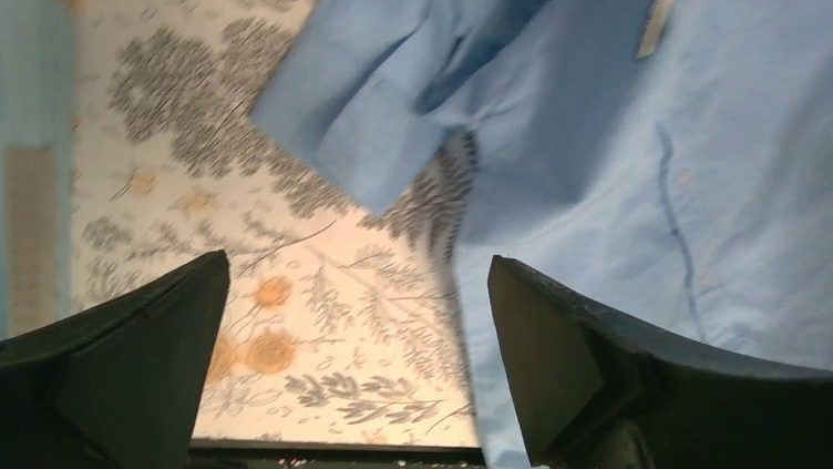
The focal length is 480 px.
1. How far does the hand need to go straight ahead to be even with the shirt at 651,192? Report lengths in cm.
13.2 centimeters
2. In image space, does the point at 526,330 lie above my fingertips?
no
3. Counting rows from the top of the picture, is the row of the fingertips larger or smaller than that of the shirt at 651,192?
larger
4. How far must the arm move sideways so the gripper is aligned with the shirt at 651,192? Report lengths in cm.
right 19.5 centimeters
